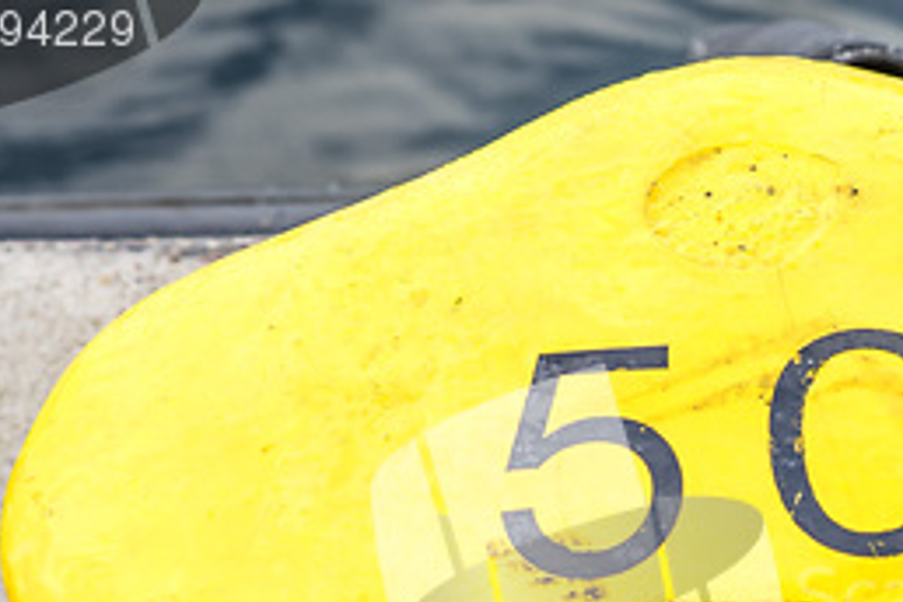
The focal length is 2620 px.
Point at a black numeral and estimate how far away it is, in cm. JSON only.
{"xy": [589, 432], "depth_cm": 104.3}
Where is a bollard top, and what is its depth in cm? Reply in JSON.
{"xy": [750, 470], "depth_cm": 103.9}
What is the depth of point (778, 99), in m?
1.15
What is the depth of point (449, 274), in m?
1.09
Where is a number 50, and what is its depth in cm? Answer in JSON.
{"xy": [778, 442], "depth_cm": 104.3}
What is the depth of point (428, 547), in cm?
102.9
